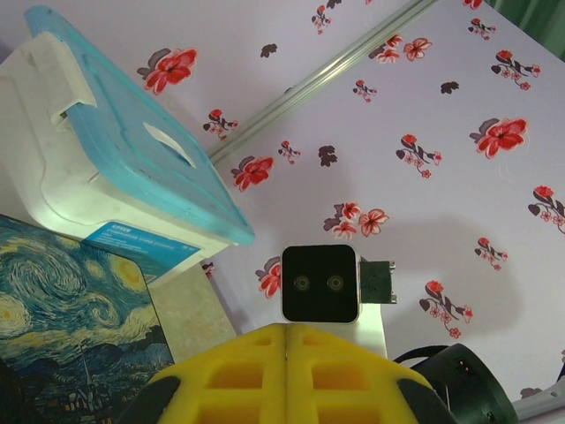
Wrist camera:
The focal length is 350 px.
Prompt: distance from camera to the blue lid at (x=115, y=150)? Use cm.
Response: 26.9

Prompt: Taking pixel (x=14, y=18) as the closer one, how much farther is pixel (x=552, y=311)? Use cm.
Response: 17.7

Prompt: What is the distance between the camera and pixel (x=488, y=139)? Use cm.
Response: 76.7

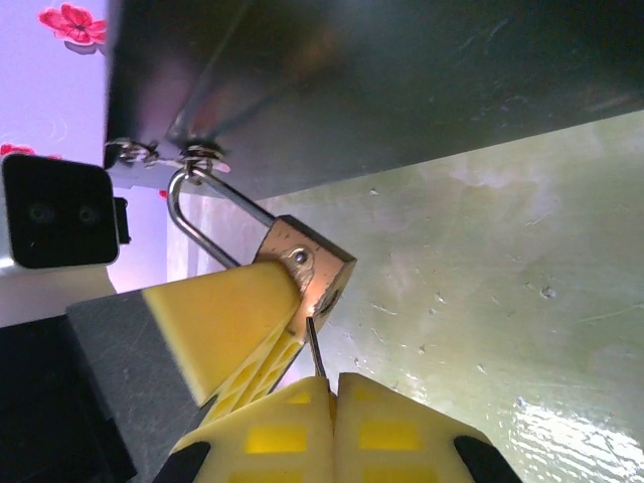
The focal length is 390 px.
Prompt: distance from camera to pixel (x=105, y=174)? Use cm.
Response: 16.7

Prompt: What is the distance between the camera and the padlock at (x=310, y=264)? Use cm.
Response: 11.0

